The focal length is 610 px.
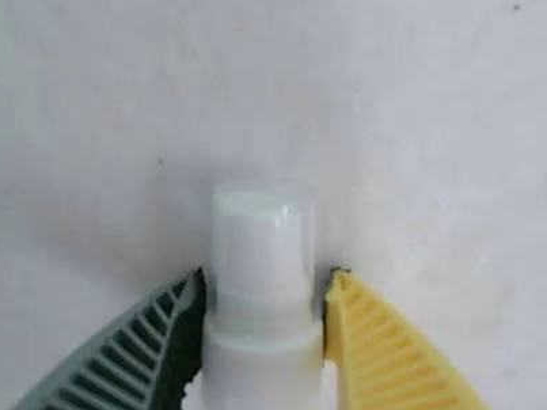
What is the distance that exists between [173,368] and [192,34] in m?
0.067

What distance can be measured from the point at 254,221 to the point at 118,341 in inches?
1.26

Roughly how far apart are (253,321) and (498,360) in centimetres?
7.0

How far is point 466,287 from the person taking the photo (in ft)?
0.487

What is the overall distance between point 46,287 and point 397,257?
8.3 centimetres

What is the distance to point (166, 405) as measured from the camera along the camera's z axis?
0.101 meters

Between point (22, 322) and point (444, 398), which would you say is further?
point (22, 322)

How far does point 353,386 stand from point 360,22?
73 mm

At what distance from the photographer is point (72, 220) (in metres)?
0.139

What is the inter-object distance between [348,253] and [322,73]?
1.63 inches

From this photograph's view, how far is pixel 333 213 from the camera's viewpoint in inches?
5.59

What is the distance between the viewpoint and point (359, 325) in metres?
0.116

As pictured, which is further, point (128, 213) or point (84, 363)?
point (128, 213)

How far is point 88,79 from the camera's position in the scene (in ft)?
0.423

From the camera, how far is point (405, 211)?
0.140 metres

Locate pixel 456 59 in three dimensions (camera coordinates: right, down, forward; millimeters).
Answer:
(39, -31, 131)

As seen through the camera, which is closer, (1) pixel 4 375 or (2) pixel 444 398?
(2) pixel 444 398

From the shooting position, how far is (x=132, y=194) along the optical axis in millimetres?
137

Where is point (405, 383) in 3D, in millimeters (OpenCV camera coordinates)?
(21, 29, 102)

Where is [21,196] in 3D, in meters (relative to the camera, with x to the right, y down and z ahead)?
(-0.057, -0.002, 0.136)

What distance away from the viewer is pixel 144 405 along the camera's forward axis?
3.74 inches
